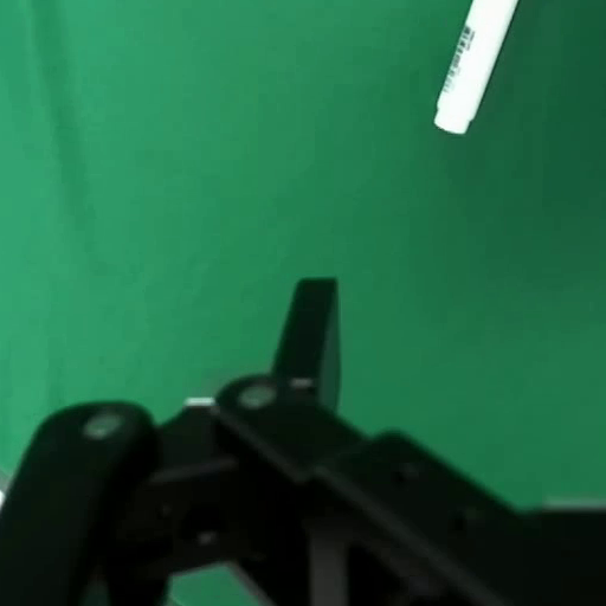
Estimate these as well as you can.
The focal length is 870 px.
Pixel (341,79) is zero millimetres above the table.
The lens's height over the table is three hundred twenty-four millimetres.
